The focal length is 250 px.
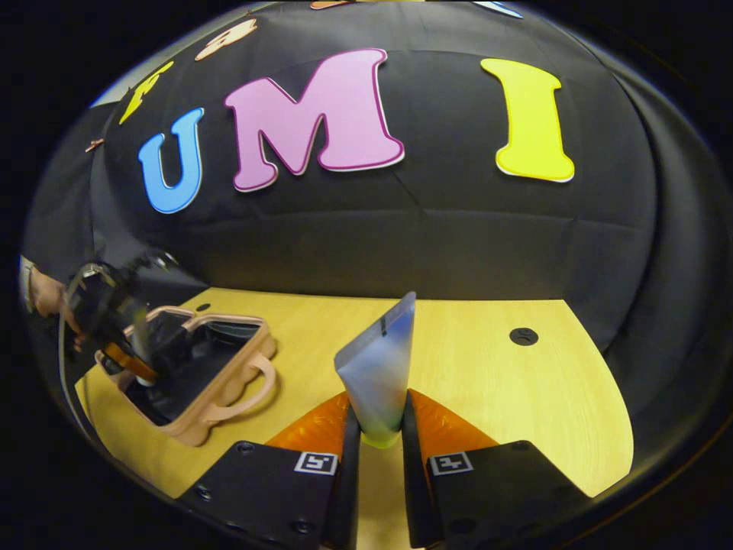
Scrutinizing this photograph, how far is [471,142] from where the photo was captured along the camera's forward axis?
31.4 cm

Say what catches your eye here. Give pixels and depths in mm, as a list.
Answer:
- yellow wooden table [500,382]: 270 mm
- open suitcase [225,389]: 277 mm

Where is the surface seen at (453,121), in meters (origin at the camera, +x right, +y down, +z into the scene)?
(0.137, -0.287, 0.302)

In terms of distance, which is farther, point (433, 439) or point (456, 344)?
point (456, 344)

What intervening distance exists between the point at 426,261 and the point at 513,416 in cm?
33.9

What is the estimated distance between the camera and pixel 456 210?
0.383 metres

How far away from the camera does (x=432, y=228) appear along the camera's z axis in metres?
0.411

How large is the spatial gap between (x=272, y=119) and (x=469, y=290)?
0.557 m

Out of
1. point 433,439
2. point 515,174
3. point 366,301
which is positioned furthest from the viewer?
point 366,301

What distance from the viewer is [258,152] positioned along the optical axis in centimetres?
38.8

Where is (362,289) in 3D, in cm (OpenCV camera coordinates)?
(-0.9, 3.7, 53.7)

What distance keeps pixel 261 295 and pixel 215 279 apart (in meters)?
0.186

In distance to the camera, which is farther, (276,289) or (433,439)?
(276,289)

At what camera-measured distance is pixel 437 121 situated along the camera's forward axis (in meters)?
0.309

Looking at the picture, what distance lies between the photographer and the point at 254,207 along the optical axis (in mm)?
459

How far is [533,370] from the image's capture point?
271 mm

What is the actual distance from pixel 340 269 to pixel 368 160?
0.258m

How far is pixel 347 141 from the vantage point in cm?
35.5
